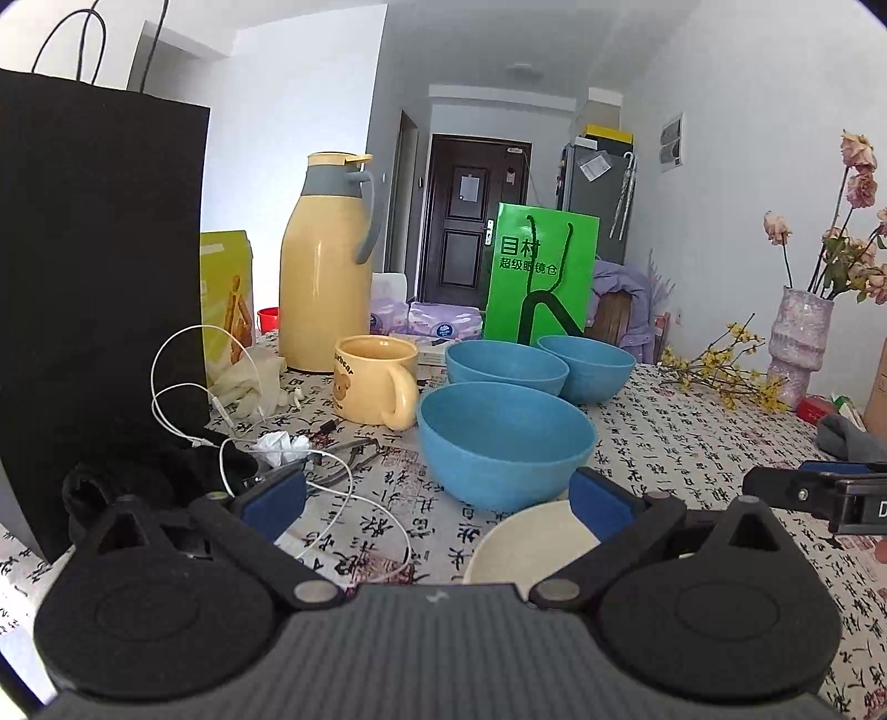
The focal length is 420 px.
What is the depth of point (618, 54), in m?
2.24
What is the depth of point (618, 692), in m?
0.04
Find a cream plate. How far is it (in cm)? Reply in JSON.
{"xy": [530, 546], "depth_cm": 24.9}
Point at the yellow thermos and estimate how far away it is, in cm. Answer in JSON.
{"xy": [325, 261], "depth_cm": 51.5}
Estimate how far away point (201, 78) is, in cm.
238.2
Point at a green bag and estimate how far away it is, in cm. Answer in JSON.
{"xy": [541, 274], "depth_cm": 64.4}
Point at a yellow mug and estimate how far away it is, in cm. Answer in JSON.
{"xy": [377, 380], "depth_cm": 41.2}
